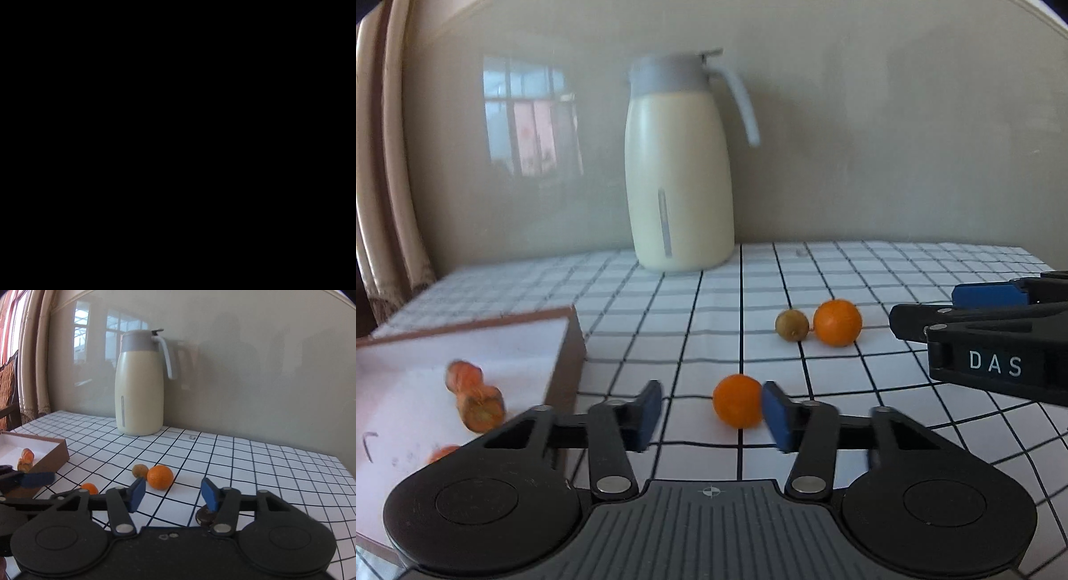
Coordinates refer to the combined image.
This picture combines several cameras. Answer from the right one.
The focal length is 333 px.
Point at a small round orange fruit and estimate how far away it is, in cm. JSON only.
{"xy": [737, 401], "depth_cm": 18.5}
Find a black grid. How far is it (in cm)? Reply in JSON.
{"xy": [868, 267], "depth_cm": 38.7}
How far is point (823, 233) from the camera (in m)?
0.494
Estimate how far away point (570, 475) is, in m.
0.162
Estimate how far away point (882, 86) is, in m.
0.372
